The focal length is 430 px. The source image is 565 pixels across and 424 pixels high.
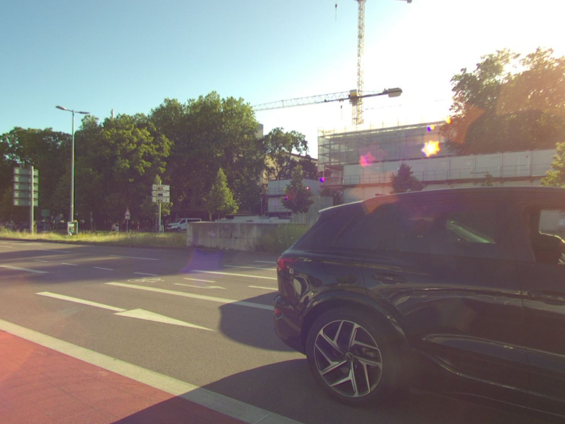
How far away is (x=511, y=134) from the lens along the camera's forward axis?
2462 inches

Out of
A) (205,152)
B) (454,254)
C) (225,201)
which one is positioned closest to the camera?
(454,254)

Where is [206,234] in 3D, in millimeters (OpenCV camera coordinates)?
(-3202, 938, 17868)

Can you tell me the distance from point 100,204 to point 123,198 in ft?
27.2

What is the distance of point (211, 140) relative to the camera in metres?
77.5

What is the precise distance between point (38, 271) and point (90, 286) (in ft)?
12.6

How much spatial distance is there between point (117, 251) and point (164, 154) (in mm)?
47207

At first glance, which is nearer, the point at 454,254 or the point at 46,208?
the point at 454,254

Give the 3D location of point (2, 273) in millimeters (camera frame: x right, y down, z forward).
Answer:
(-7837, 1675, 11396)

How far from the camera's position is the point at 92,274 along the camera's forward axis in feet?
36.6

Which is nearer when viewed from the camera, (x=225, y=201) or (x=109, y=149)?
(x=225, y=201)

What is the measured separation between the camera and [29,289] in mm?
8816

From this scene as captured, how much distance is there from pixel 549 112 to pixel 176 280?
5610cm

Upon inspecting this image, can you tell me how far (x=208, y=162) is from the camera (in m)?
71.7

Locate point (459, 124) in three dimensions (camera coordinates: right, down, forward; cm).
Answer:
(2397, -1162, 6203)

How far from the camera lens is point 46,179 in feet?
239

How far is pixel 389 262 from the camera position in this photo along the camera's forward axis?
3.25m

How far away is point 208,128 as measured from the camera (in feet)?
256

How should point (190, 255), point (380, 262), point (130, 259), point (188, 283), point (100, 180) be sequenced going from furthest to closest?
point (100, 180) > point (190, 255) > point (130, 259) > point (188, 283) > point (380, 262)

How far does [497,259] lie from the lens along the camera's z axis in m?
3.01

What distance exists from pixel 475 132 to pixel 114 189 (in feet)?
166

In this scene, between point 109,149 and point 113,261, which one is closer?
point 113,261

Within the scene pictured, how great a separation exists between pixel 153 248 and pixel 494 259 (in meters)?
18.0
